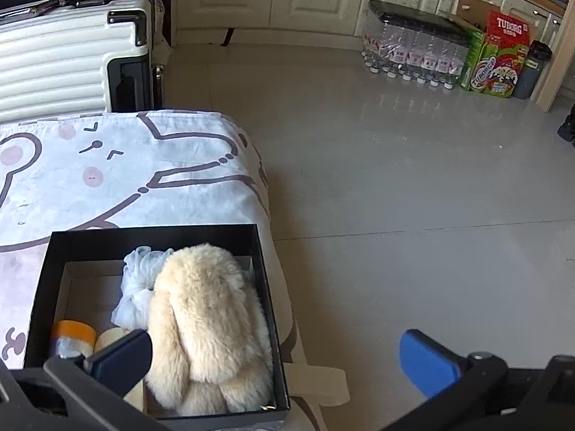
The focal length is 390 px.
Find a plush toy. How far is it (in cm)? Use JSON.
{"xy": [205, 324], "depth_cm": 27.8}
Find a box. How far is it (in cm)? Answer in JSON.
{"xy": [37, 309], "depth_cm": 27.1}
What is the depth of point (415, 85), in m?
1.294
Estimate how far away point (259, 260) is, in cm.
33.3
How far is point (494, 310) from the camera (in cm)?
63.2
